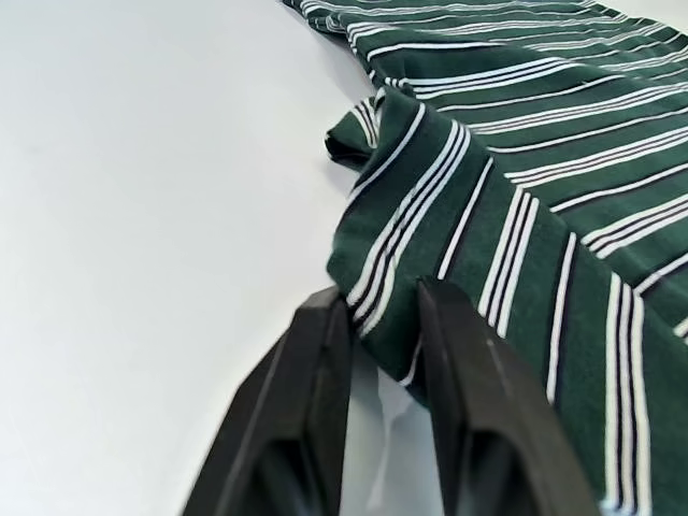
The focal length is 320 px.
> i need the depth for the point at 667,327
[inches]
3.9 in.
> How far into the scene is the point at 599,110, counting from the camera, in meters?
0.177 m.
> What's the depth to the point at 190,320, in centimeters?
9.8 cm.
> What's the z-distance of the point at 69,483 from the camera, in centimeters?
7.4 cm.
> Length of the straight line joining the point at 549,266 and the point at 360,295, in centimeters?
6.7 cm.
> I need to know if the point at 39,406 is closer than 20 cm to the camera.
Yes.
